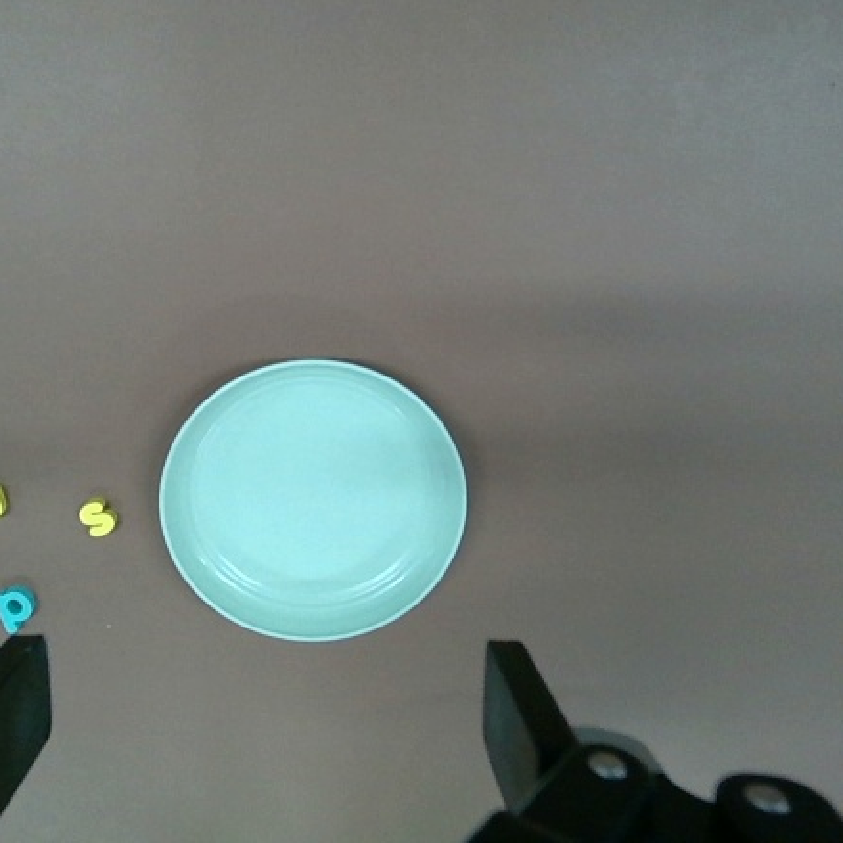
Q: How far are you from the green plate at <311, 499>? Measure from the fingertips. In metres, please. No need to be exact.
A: 0.33m
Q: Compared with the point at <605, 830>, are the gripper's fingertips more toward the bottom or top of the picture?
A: top
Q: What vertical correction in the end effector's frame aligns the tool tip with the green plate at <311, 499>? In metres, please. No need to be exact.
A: 0.05m down
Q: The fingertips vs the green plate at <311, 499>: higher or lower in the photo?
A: lower
